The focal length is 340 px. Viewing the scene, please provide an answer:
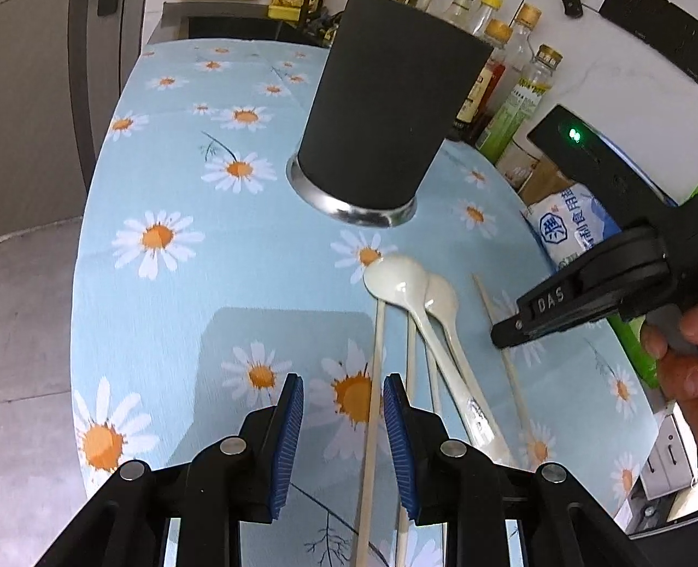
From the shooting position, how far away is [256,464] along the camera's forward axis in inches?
2.82

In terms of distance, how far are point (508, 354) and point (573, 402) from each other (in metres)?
0.079

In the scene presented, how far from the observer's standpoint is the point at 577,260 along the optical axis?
0.384 feet

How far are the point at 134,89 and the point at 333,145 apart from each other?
0.313m

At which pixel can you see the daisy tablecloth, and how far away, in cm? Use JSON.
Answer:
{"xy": [169, 307], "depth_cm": 16.9}

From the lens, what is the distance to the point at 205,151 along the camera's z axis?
26.4cm

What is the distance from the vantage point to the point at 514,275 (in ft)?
0.950

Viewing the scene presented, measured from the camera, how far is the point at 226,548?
0.143 ft

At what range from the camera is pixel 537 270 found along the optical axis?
12.21 inches

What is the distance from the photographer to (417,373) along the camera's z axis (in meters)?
0.193

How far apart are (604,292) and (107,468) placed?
0.765 ft

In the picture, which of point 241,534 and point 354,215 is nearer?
point 241,534

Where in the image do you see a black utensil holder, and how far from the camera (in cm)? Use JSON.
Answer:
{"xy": [388, 116], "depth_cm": 19.9}

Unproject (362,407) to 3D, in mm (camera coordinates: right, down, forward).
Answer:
(7, 65, 170)

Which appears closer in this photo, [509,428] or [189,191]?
[509,428]

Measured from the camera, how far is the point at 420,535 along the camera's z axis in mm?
132

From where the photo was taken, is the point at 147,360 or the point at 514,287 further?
the point at 514,287

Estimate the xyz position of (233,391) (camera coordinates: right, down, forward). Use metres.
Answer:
(-0.057, 0.053, 0.154)

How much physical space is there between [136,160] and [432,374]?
0.285 metres
